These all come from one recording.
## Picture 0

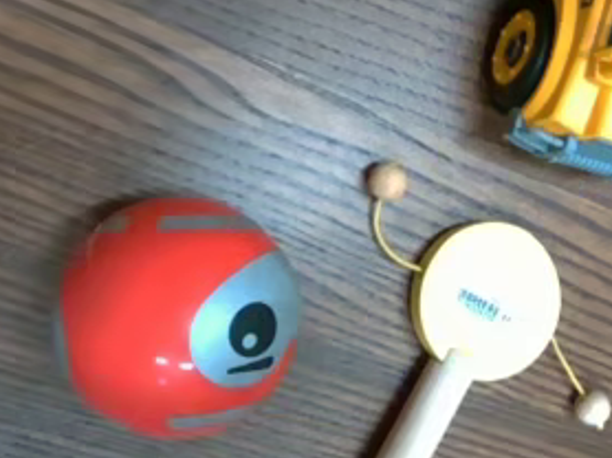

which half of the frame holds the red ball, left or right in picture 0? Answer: left
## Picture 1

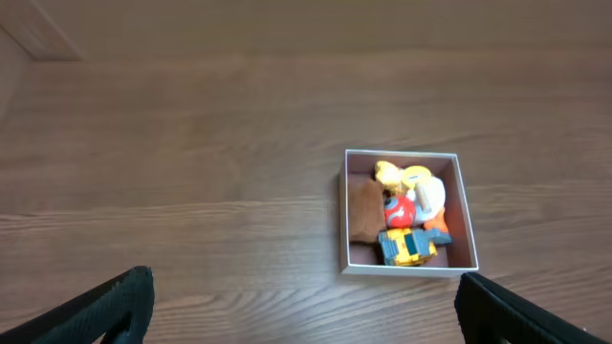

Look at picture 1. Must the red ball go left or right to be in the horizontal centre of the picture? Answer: left
